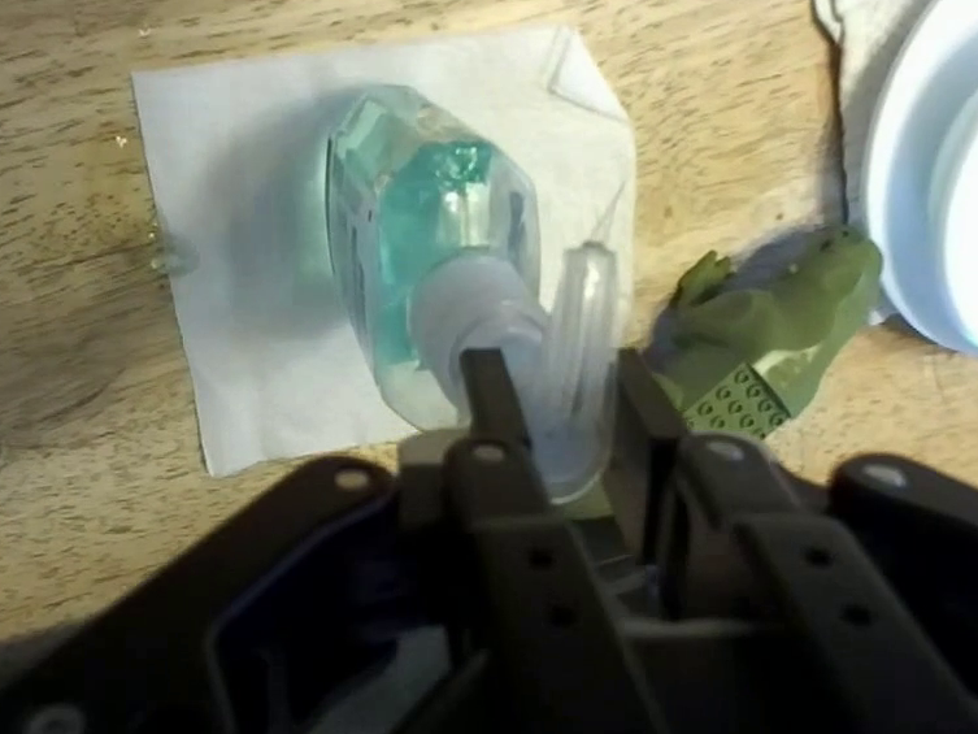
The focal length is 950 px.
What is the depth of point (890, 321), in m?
0.390
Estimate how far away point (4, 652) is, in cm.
35.7
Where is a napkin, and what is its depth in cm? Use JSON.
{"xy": [234, 114], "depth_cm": 30.3}
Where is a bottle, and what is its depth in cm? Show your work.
Pixel: (430, 199)
Endpoints: (381, 390), (538, 222)
Apparent span = √((538 - 381)² + (390 - 222)²) = 230 px
True span ≈ 5.1 cm
Distance from the camera = focal length × true span / apparent span = 950 × 5.1 / 230 = 21.1 cm
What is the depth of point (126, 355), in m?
0.325
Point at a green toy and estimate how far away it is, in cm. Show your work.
Pixel: (759, 338)
Endpoints: (688, 270), (829, 366)
Apparent span = √((829 - 688)² + (366 - 270)²) = 171 px
True span ≈ 6.1 cm
Distance from the camera = focal length × true span / apparent span = 950 × 6.1 / 171 = 33.9 cm
